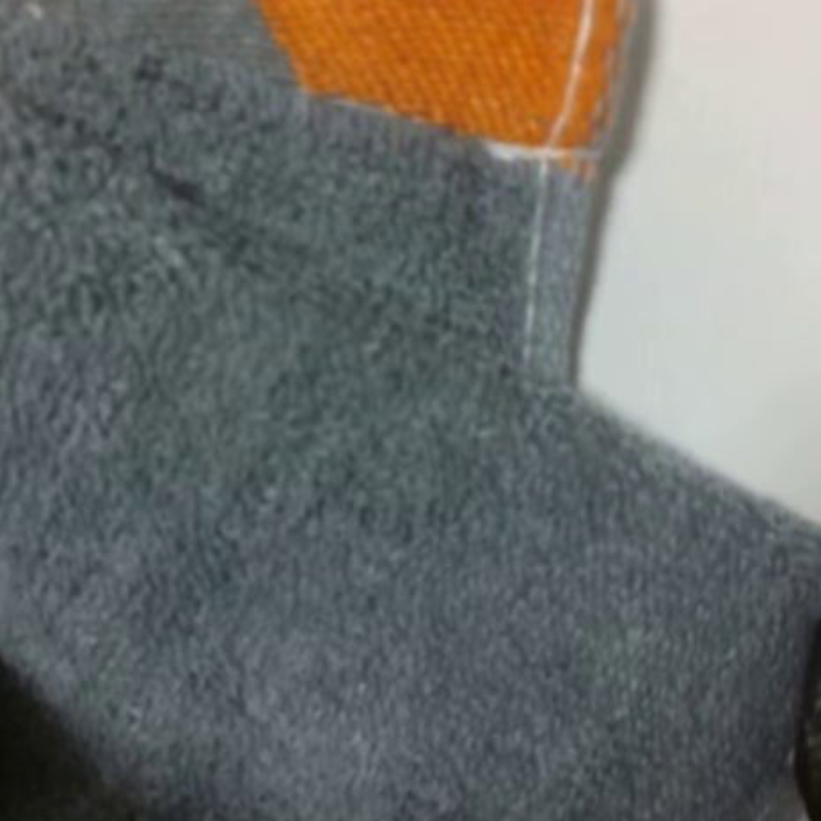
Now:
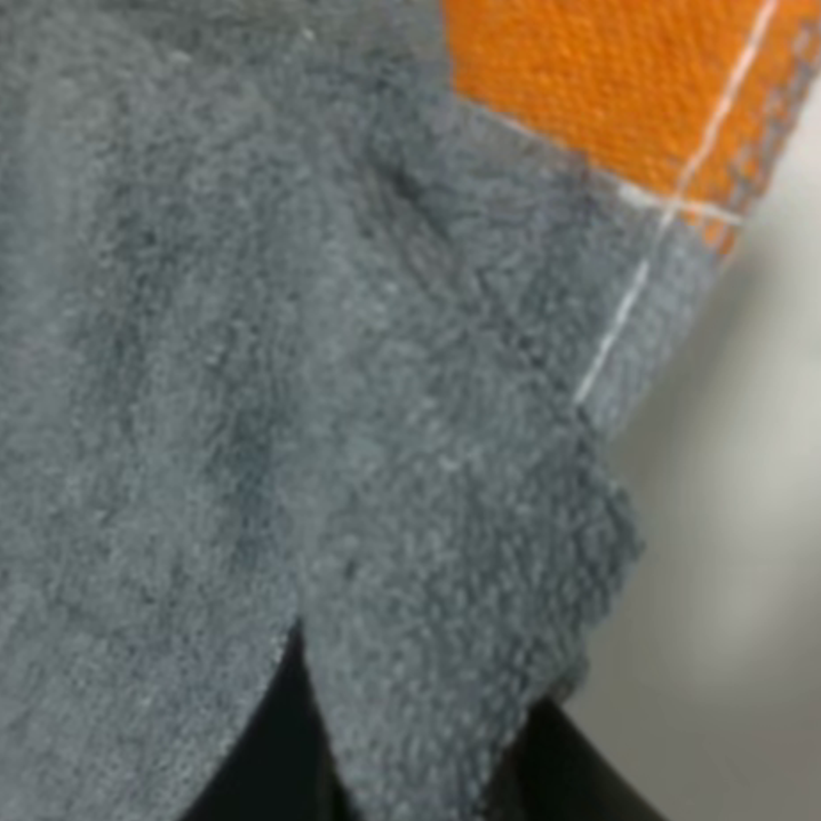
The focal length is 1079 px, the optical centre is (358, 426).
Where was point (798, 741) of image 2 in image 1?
out of view
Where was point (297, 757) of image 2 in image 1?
on the gripper
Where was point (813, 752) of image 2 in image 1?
out of view
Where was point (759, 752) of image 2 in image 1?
out of view
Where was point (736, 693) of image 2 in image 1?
out of view
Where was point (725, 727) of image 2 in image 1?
out of view
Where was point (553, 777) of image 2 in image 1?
on the gripper
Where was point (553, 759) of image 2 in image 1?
on the gripper
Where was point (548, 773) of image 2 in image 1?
on the gripper
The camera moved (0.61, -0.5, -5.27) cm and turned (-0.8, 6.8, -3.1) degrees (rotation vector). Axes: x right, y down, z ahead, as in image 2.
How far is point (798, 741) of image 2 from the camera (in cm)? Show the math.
In image 1: out of view, so can't triangulate
Estimated depth ≈ 18.7 cm
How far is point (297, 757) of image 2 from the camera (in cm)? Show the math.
In image 1: it moves with the camera, so can't triangulate
Estimated depth ≈ 8.9 cm
